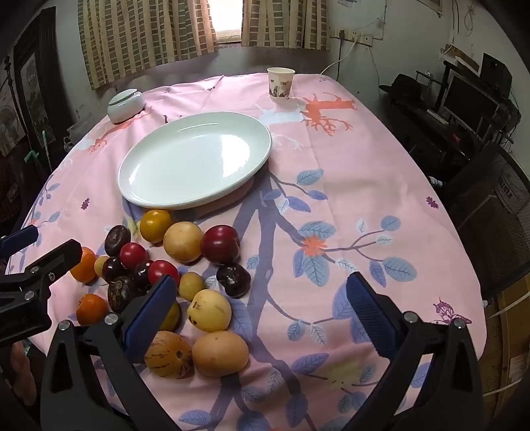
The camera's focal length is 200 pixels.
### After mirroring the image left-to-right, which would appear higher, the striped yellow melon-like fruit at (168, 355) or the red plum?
The red plum.

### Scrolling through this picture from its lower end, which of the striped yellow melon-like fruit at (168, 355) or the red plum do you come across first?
The striped yellow melon-like fruit.

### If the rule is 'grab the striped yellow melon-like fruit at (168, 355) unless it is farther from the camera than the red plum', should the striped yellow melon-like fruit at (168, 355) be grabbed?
Yes.

